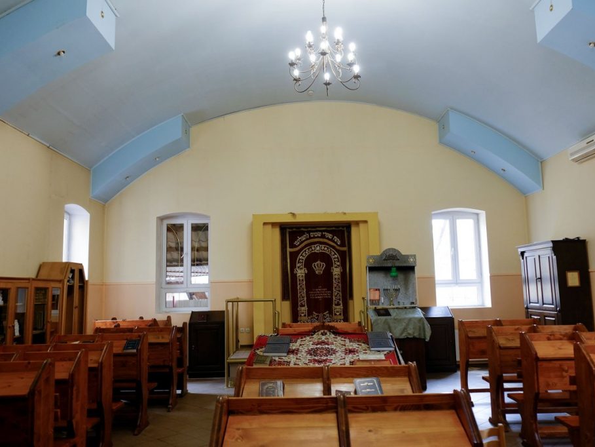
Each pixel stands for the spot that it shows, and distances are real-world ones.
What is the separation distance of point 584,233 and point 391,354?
4157 mm

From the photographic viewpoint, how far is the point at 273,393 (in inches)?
115

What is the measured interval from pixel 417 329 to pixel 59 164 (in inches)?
214

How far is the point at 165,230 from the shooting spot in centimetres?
886

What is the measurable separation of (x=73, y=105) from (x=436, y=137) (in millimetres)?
5792

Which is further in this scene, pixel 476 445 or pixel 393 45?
pixel 393 45

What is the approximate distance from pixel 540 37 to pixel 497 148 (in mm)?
3114

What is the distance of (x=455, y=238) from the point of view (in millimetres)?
8880

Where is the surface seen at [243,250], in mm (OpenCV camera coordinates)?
(-910, 462, 8536)

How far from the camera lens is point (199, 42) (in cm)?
612

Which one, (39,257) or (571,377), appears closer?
(571,377)

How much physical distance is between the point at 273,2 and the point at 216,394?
16.2 feet

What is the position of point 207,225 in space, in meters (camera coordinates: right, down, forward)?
(-1.59, 0.04, 8.87)

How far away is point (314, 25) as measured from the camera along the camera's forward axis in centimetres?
635

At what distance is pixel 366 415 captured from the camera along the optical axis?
85.9 inches

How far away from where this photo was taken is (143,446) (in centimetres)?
462

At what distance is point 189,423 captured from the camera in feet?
17.4

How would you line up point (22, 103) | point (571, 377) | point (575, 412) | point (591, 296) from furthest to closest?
point (591, 296)
point (22, 103)
point (575, 412)
point (571, 377)

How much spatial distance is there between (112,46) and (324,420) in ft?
14.1

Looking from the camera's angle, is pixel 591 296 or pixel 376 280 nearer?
pixel 591 296

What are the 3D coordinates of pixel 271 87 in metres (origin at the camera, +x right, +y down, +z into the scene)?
(-0.42, -2.20, 8.12)

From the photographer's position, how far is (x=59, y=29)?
4551mm

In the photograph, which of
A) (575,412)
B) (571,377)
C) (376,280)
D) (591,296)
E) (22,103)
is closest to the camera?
(571,377)
